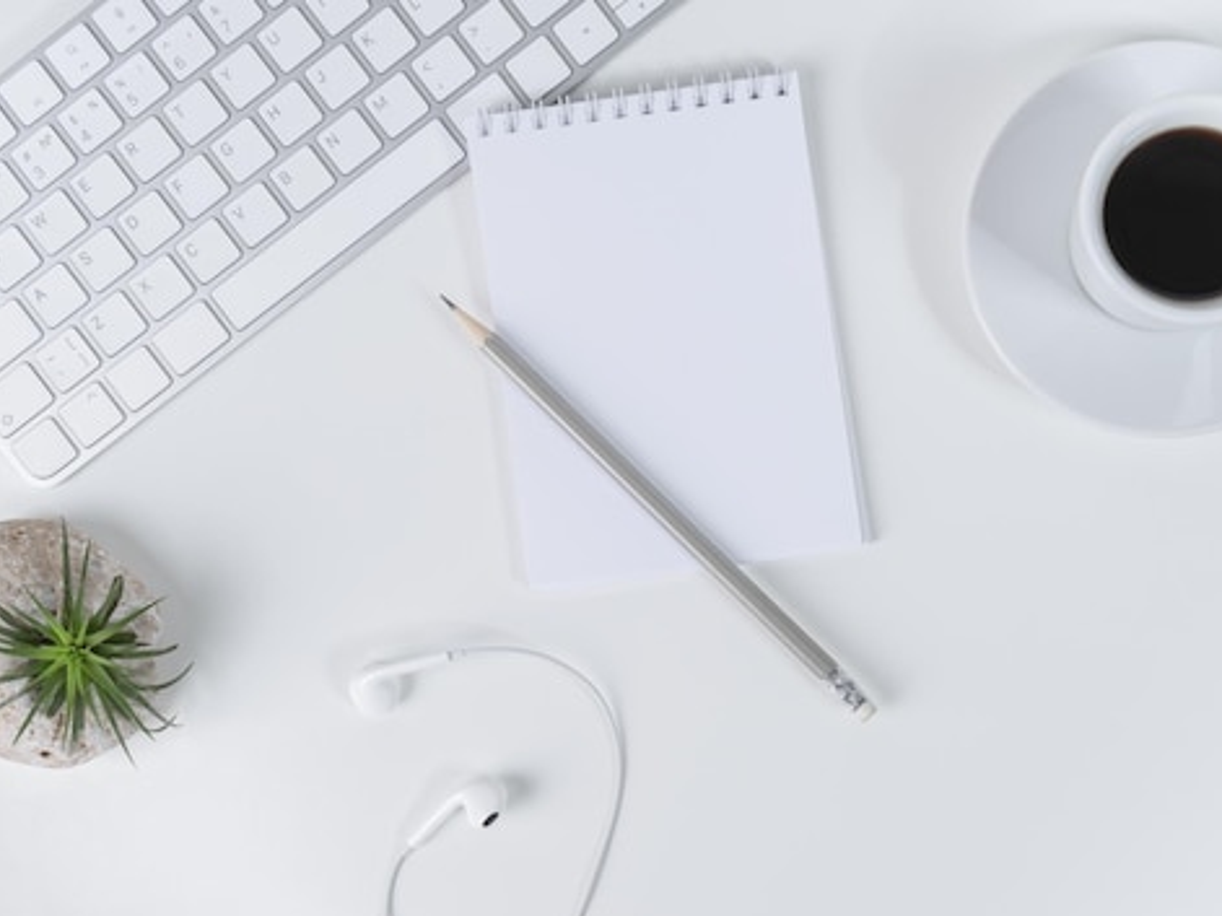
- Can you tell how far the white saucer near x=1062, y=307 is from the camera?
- 62.4 cm.
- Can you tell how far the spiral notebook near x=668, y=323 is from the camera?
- 64.8 cm.
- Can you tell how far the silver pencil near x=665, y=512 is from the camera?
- 64.1 cm.
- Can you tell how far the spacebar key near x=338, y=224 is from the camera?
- 64.8 cm.
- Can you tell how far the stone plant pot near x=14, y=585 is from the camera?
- 63.6 cm.
